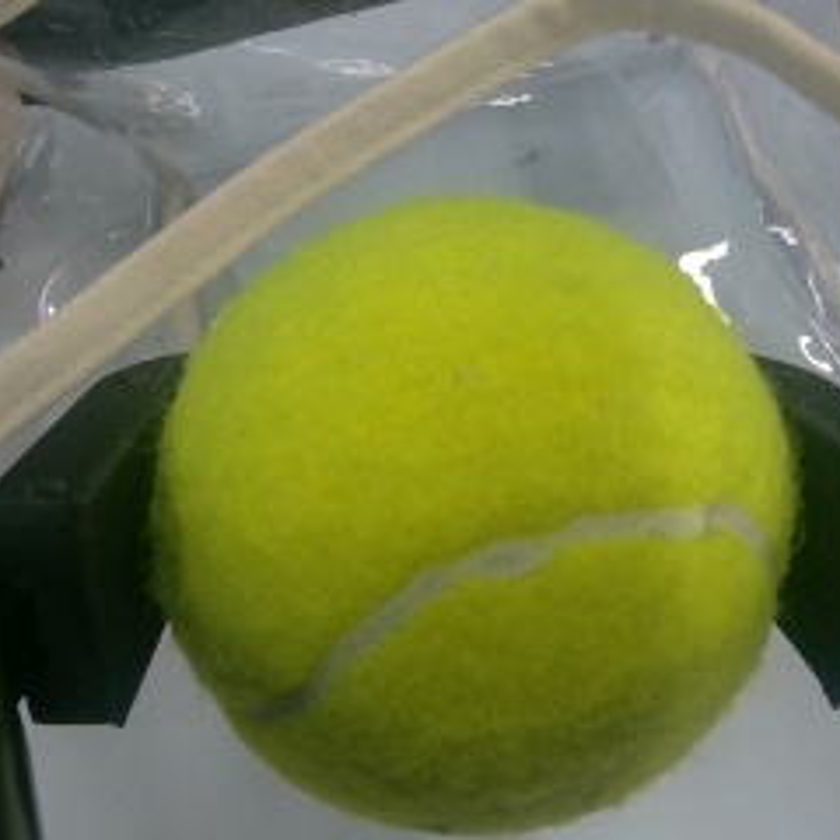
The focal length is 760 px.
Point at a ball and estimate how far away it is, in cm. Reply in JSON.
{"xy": [474, 509], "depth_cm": 6.7}
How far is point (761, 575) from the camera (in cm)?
7.6
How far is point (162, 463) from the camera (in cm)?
8.5
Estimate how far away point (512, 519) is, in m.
0.07
